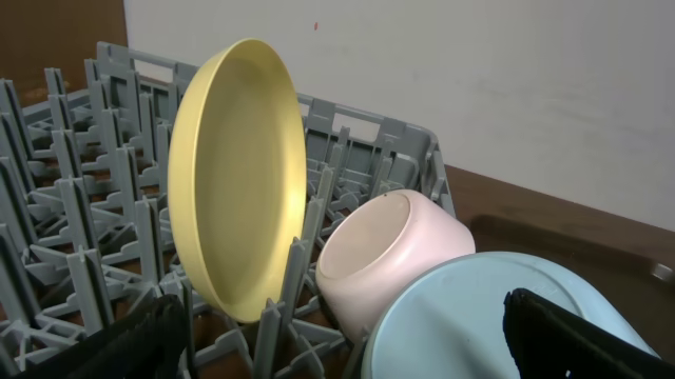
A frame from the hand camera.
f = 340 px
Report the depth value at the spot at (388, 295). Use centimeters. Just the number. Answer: 20.0
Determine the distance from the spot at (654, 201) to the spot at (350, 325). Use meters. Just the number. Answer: 0.607
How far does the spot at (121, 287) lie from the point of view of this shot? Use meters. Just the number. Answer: 0.253
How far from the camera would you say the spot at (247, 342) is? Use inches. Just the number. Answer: 9.3
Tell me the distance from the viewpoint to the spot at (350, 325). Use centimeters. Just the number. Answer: 22.4
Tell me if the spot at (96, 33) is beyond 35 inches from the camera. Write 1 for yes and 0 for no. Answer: 0
